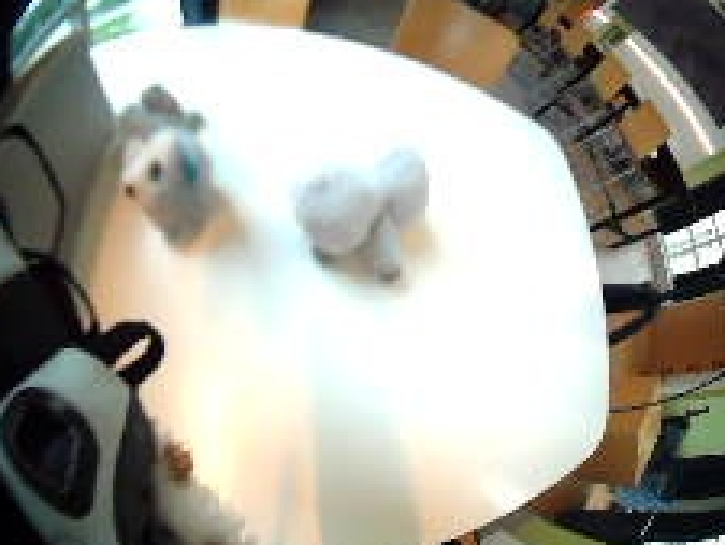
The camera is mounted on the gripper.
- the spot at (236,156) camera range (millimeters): 233
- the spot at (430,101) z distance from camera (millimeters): 340
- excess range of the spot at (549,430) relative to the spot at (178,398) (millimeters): 76
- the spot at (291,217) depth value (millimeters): 231
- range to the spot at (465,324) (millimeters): 249
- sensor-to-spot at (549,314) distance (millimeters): 286
